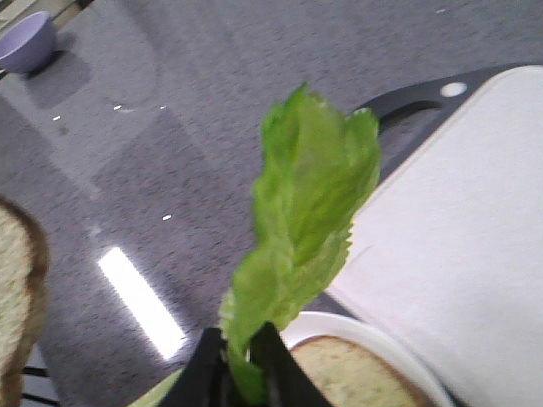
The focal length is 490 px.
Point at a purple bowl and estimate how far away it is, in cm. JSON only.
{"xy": [26, 47], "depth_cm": 83.4}
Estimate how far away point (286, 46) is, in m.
0.56
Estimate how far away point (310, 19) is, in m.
0.57
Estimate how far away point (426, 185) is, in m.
0.35
